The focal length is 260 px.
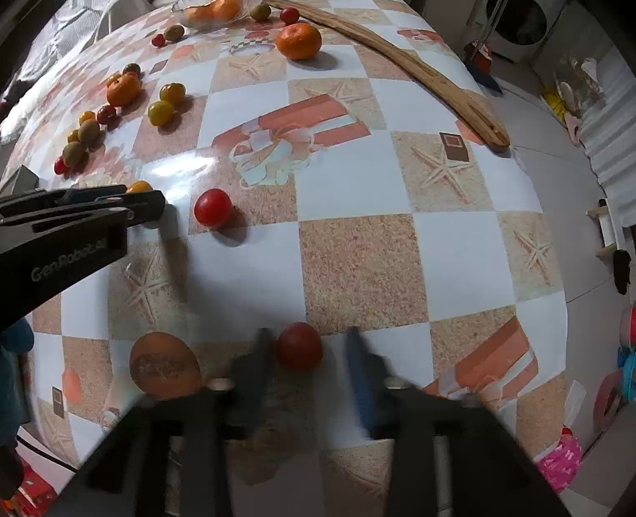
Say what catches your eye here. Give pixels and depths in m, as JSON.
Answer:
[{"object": "red cherry tomato", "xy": [300, 346], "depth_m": 0.108}]

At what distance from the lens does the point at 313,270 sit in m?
0.13

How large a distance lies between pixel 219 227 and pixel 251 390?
9.5 centimetres

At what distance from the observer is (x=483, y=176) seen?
5.82 inches

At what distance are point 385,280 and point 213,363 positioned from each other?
0.10m

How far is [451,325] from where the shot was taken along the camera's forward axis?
0.410ft

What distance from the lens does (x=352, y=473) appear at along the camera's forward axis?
0.10 metres

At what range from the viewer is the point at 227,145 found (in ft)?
0.50

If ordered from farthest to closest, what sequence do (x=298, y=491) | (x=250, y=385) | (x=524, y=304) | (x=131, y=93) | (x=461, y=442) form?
(x=131, y=93) → (x=524, y=304) → (x=298, y=491) → (x=250, y=385) → (x=461, y=442)

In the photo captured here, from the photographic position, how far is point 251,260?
13.3 cm

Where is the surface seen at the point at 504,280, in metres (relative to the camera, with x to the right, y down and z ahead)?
(0.118, 0.012, 0.130)

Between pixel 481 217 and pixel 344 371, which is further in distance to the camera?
pixel 481 217

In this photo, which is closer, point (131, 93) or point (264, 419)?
point (264, 419)

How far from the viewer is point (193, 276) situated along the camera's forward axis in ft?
0.43

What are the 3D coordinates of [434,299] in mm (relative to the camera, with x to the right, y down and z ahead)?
(64, 22, 129)

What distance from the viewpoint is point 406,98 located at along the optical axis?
0.541ft

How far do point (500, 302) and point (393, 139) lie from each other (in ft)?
0.41

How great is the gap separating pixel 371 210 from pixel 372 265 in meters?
0.03
